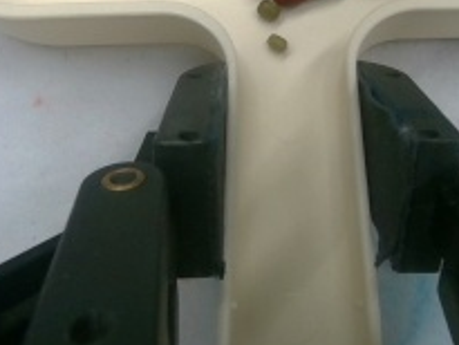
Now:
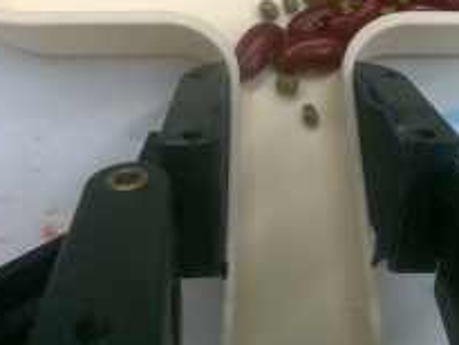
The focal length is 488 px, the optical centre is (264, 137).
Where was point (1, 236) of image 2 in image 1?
out of view
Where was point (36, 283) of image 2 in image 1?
on the gripper
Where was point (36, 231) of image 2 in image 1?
out of view
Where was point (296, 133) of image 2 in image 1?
hidden
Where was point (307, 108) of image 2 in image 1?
hidden
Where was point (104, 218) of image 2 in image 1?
on the gripper
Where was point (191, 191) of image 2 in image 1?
on the gripper
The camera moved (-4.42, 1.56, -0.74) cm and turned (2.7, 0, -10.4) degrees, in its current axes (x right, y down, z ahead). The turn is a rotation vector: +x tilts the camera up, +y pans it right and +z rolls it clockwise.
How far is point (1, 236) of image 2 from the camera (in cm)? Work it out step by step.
In image 1: out of view, so can't triangulate
Depth by eye ≈ 10.8 cm
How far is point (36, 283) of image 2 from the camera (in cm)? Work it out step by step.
In image 1: it moves with the camera, so can't triangulate
Depth by eye ≈ 6.0 cm
